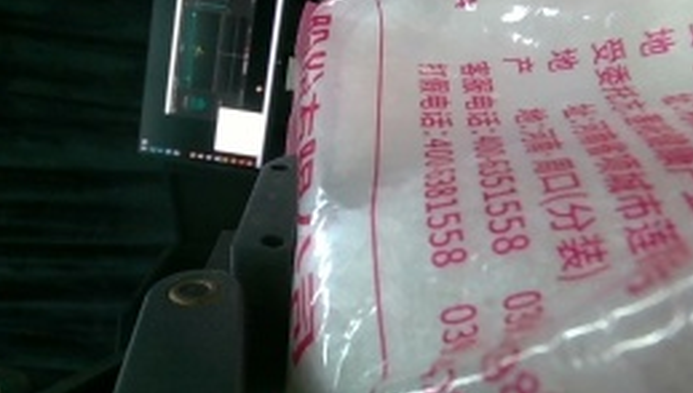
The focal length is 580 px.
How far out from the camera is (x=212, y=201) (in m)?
2.198

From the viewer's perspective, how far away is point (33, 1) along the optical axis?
86.18 inches

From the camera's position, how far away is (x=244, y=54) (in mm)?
1964

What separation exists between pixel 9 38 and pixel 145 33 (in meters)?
0.503

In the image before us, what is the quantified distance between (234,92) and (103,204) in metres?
0.781

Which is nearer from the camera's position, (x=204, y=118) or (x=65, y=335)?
(x=204, y=118)

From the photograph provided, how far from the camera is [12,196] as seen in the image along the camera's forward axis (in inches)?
90.71

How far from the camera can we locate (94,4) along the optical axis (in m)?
2.206

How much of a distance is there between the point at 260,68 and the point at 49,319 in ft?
4.546

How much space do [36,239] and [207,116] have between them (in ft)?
3.105

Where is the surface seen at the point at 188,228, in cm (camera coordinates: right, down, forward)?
(-59.9, 12.3, 222.6)

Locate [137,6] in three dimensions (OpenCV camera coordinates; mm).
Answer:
(-787, -718, 2219)

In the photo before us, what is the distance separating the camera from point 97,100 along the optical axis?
89.17 inches

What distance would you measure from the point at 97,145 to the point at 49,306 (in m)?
0.696

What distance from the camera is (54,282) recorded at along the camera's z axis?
2.368 meters

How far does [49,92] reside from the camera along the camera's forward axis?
88.50 inches

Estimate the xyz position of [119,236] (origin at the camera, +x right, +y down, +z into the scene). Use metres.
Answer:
(-0.909, 0.162, 2.346)

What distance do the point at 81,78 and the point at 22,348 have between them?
3.742ft

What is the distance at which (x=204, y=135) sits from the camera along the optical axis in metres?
2.011
